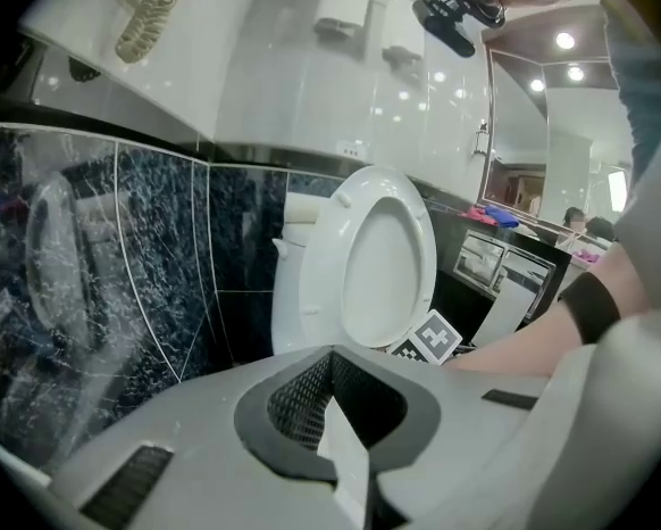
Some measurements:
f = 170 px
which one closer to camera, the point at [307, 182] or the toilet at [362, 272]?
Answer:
The nearer one is the toilet at [362, 272].
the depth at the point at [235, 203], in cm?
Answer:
Maybe 44.0 cm.
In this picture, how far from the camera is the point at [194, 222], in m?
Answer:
Its depth is about 0.345 m.
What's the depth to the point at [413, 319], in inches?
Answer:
Estimated at 17.7 in.
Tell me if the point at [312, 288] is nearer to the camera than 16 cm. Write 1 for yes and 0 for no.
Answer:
0
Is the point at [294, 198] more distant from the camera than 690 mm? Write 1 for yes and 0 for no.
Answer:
0
